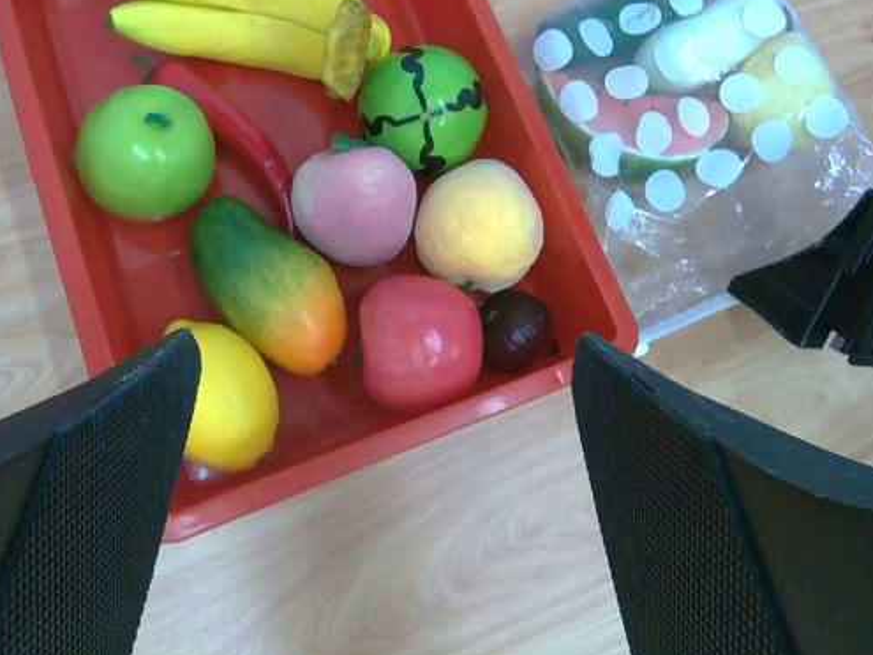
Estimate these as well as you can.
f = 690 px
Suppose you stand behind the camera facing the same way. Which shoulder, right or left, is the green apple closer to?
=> Left.
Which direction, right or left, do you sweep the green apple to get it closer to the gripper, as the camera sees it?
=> Right.
